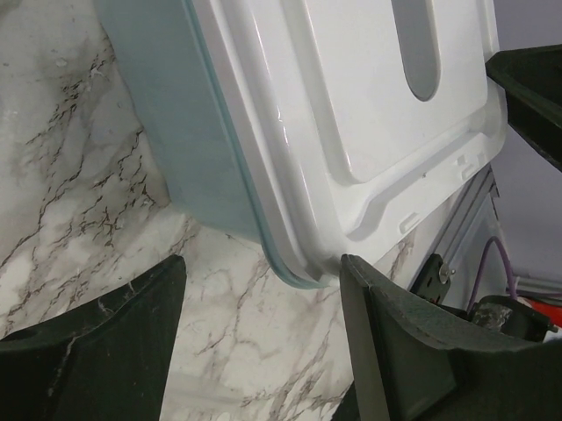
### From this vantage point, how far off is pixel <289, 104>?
Roughly 138 millimeters from the viewpoint.

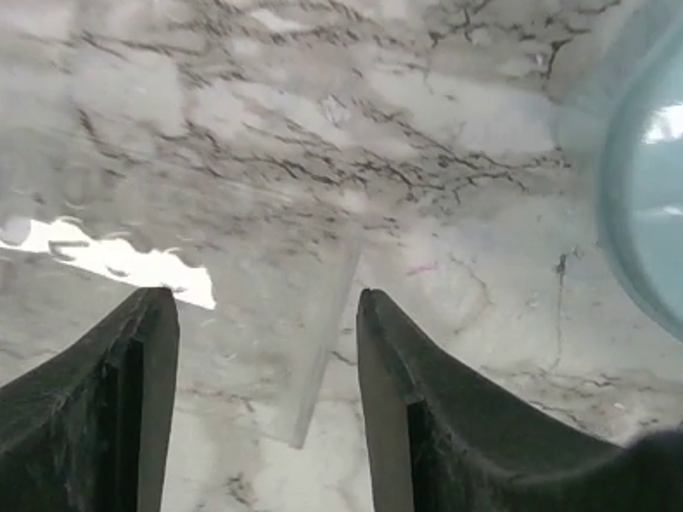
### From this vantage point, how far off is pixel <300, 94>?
Roughly 263 millimeters from the viewpoint.

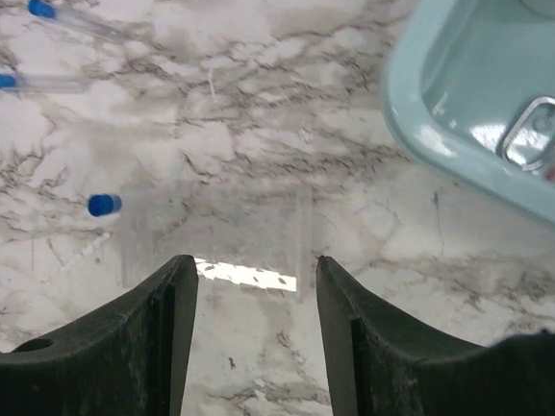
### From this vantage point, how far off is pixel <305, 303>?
Roughly 307 millimeters from the viewpoint.

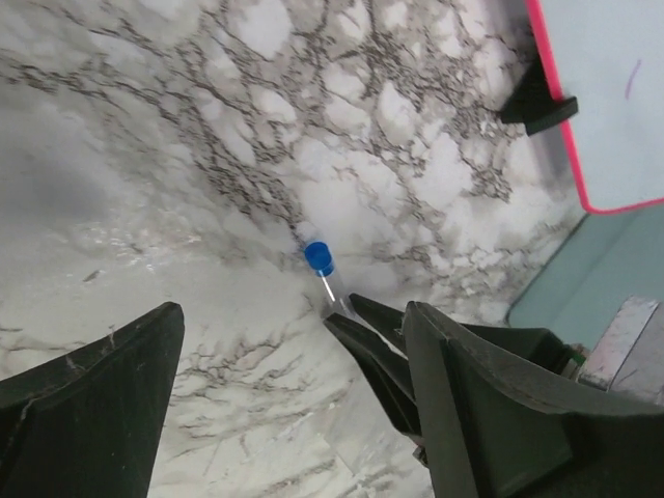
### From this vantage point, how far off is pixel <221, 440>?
Roughly 271 millimeters from the viewpoint.

